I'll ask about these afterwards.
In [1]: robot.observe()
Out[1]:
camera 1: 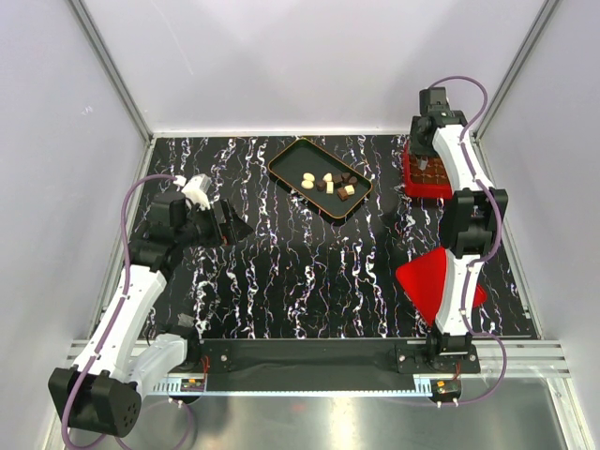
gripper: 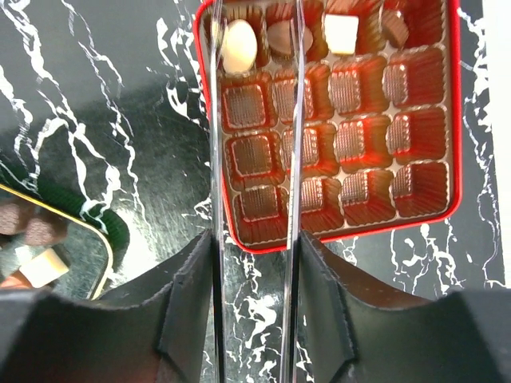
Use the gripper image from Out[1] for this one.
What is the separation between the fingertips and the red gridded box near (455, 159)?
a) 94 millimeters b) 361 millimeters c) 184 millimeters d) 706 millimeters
c
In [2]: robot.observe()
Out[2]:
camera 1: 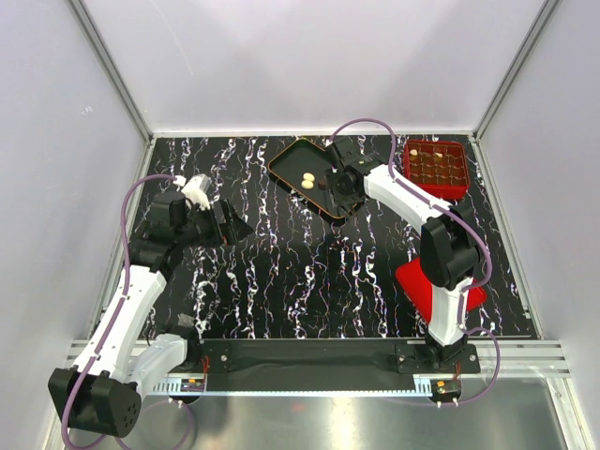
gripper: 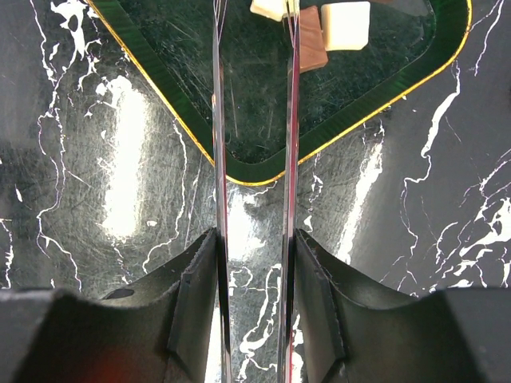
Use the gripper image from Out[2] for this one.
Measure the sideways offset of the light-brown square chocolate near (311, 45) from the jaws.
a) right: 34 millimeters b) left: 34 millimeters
a
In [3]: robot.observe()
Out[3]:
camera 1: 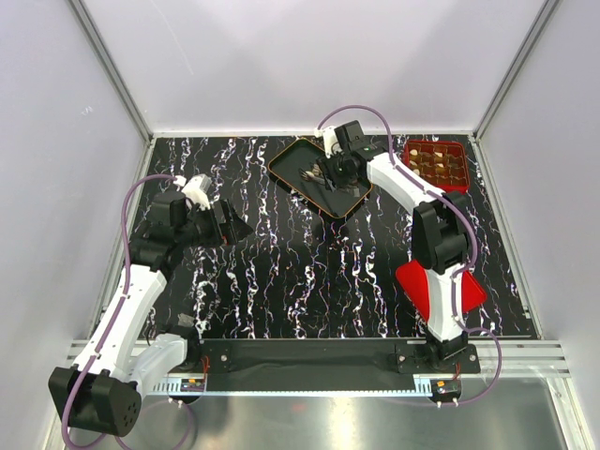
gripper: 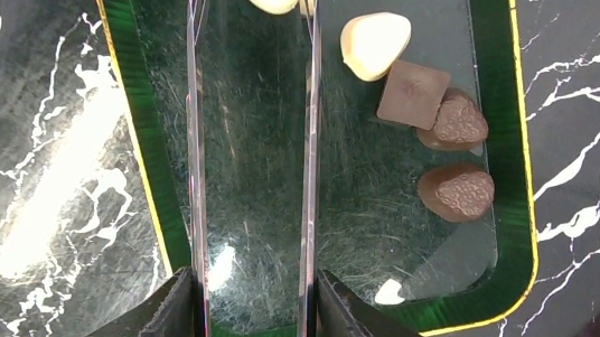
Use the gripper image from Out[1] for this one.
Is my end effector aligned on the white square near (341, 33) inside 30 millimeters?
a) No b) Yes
a
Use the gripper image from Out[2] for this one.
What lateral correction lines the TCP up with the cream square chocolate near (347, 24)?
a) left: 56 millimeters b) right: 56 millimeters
b
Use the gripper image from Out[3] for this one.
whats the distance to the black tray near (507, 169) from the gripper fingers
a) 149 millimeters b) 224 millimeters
a
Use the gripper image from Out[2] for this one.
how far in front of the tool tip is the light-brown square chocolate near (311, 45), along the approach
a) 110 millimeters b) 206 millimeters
a
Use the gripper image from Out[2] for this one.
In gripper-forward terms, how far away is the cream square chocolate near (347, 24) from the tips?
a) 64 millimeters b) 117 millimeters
b
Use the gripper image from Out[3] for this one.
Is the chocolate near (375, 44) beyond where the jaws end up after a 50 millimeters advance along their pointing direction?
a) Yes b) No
a
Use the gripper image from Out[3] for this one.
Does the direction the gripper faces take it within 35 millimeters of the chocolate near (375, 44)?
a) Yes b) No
b
